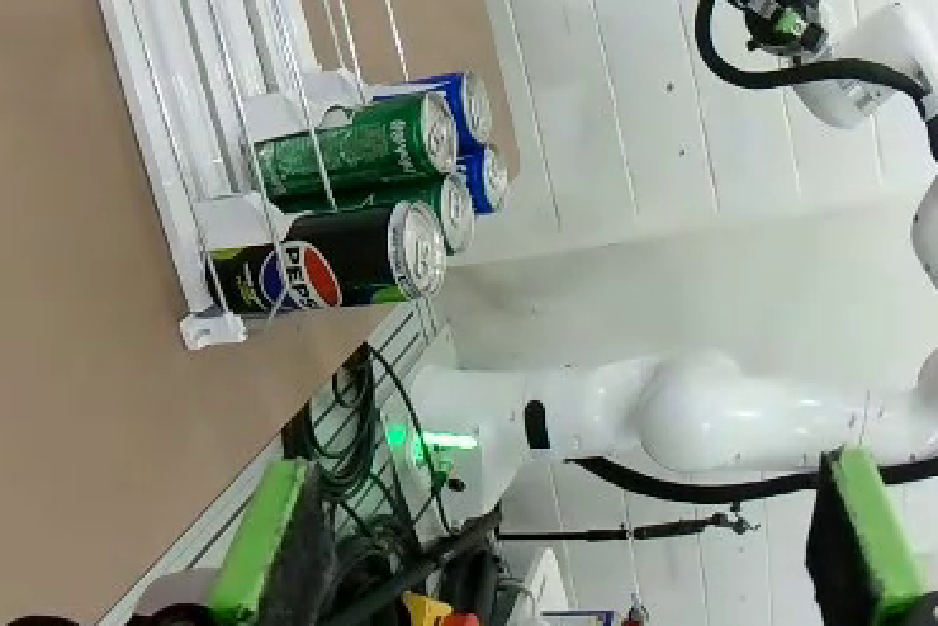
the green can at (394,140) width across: 1.6 inches
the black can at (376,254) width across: 2.0 inches
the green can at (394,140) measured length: 5.1 inches
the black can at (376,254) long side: 5.4 inches
